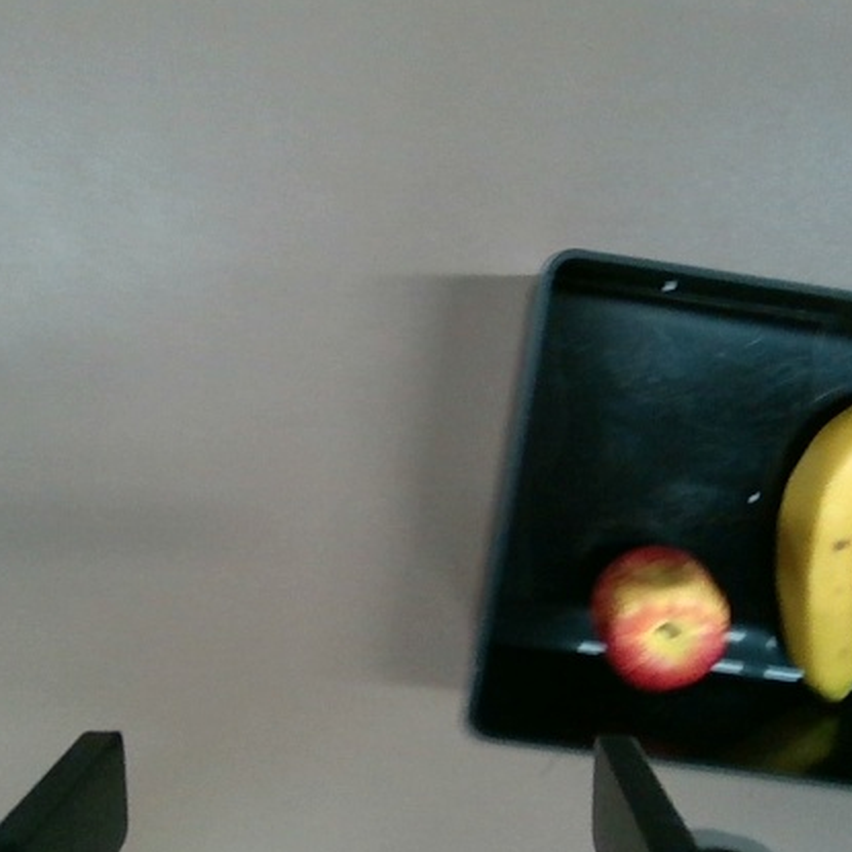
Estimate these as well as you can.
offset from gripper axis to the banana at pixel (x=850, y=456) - 25 cm to the right; 5 cm up
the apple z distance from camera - 42 cm
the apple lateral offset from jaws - 14 cm to the right
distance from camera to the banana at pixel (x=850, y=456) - 42 cm
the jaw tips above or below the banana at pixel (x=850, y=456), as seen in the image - below
